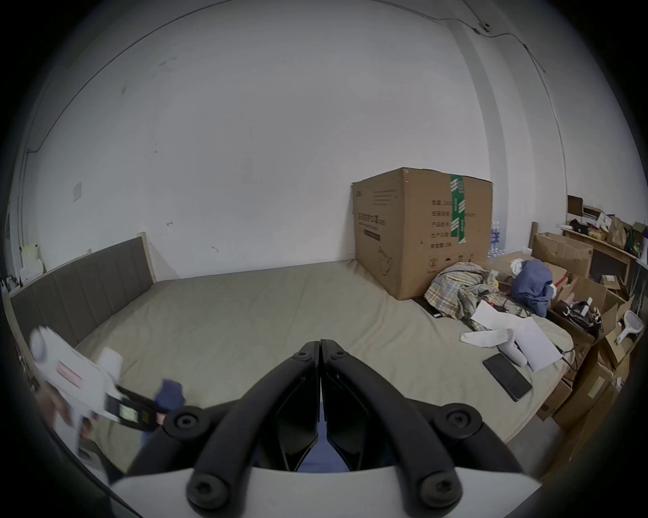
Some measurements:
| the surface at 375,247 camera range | 35.4 inches |
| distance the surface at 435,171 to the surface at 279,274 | 36.0 inches |
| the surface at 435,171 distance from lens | 22.6 inches |
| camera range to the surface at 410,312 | 23.8 inches |
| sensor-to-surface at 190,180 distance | 38.2 inches |
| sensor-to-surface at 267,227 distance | 44.6 inches |
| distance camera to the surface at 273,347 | 19.3 inches |
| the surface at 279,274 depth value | 41.8 inches |
